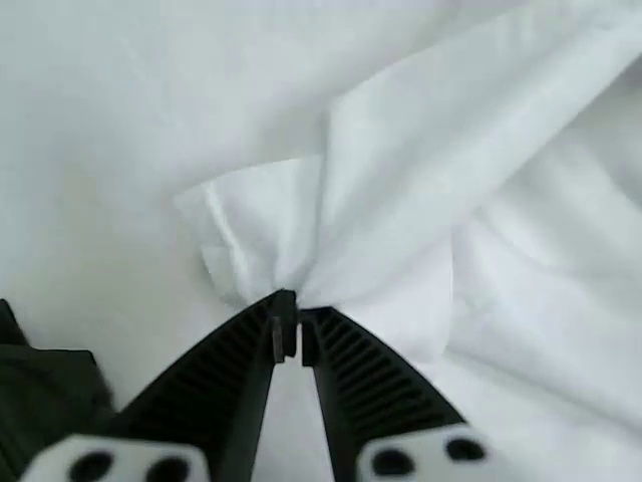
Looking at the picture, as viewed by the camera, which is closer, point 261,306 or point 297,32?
point 261,306

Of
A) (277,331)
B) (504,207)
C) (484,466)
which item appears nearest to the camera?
(484,466)

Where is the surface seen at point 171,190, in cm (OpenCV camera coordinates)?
(-7.0, -2.4, 21.0)

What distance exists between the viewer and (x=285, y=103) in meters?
0.193

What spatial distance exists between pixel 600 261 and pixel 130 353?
218mm

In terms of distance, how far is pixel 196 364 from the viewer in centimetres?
9.9

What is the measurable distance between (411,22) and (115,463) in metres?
0.174

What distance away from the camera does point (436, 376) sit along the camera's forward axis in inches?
7.58

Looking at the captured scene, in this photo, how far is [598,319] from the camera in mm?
182

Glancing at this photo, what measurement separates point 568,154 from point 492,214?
0.122ft

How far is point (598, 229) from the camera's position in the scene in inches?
7.10

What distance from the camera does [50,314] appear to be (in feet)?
0.777

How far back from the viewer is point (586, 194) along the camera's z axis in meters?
0.181

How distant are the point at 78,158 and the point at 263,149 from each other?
0.309 ft

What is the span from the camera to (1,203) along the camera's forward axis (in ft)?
0.770

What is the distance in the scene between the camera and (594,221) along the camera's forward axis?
18.0 cm

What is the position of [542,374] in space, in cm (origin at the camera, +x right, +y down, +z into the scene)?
(8.9, 5.3, 18.3)

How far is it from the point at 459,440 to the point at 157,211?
0.176 metres

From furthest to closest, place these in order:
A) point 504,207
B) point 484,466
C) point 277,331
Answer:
point 504,207
point 277,331
point 484,466

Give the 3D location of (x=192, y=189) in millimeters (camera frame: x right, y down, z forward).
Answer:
(-56, -23, 197)

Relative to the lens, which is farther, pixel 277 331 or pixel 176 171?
pixel 176 171

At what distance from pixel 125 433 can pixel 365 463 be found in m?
0.042
